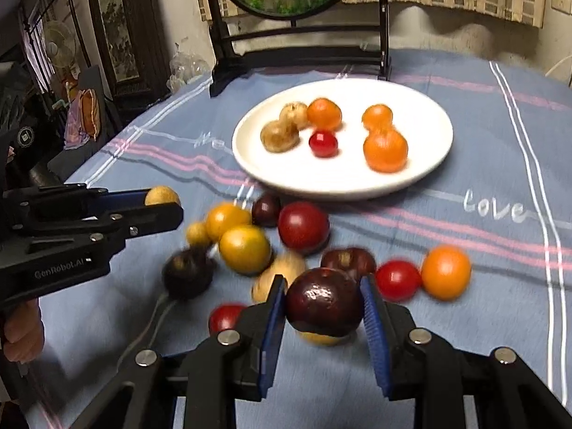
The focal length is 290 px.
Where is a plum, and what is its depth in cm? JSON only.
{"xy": [324, 302], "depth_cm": 10.4}
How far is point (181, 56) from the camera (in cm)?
131.6
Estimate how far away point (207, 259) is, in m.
0.227
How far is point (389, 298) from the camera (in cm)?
18.8
